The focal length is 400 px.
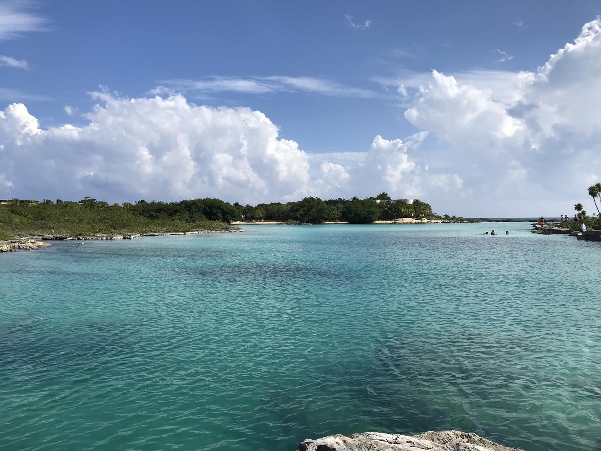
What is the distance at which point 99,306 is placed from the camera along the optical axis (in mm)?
23094

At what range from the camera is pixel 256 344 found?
53.3 ft

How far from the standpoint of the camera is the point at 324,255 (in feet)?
180

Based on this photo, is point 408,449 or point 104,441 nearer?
point 408,449

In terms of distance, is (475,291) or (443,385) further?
(475,291)

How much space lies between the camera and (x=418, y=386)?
1198cm

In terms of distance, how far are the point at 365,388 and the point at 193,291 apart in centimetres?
1890

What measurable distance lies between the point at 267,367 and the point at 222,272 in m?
24.8

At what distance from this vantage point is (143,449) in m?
8.99

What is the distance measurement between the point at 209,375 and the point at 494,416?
8.53 metres

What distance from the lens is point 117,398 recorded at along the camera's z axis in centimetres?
1155

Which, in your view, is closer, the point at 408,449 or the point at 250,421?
the point at 408,449

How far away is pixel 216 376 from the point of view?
13.1 metres

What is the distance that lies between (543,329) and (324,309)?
34.7 feet

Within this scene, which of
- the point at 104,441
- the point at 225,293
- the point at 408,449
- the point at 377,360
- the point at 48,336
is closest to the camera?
the point at 408,449

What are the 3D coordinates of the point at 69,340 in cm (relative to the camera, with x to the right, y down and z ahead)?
(-982, 486, 1691)

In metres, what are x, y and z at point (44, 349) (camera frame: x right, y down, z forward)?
(-10.15, 4.89, 15.77)

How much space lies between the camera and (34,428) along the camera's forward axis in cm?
989

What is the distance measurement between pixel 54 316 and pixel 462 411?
20.1 meters

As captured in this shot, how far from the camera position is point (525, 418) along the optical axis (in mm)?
10133

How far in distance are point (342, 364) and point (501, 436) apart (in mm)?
5727

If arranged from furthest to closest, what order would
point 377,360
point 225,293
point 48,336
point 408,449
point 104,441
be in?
point 225,293 > point 48,336 > point 377,360 > point 104,441 > point 408,449

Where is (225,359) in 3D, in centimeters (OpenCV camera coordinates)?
(-276, 491, 1459)
